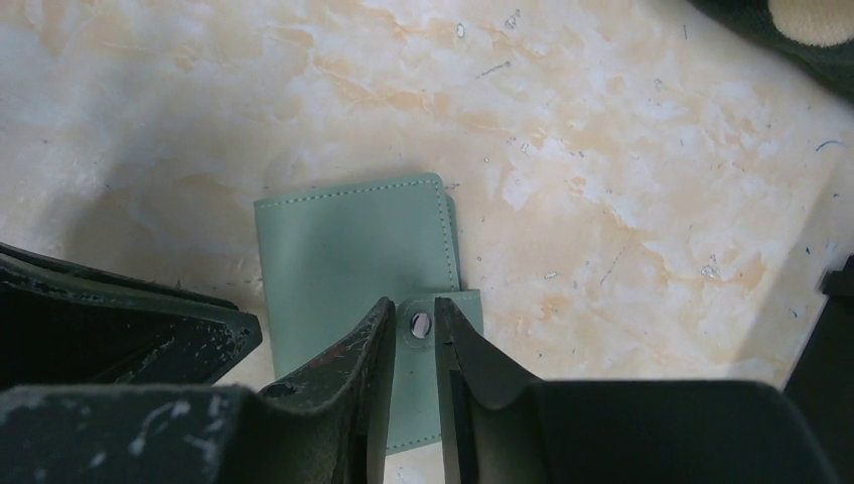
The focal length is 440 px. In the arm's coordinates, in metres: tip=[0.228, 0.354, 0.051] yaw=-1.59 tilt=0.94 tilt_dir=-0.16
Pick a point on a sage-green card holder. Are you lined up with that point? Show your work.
Sage-green card holder: pixel (357, 241)
Going straight down, the gripper lands at: (407, 301)
Gap right in the picture ≈ -0.018 m
Gap up in the picture ≈ 0.023 m
Picture right, in the arm's axes = (cos(yaw), sin(yaw)) = (cos(-1.59), sin(-1.59)) = (-0.019, -1.000)
Picture up, in the arm's axes = (-sin(yaw), cos(yaw)) = (1.000, -0.019)
Move = gap right × picture right + gap up × picture up = -0.018 × (-0.019, -1.000) + 0.023 × (1.000, -0.019) = (0.023, 0.018) m
New position = tip + move = (0.228, 0.354) + (0.023, 0.018) = (0.251, 0.372) m
Distance to move = √(0.023² + 0.018²) = 0.029 m
Lined up (within 0.02 m)? 0.029 ≥ 0.02, so no
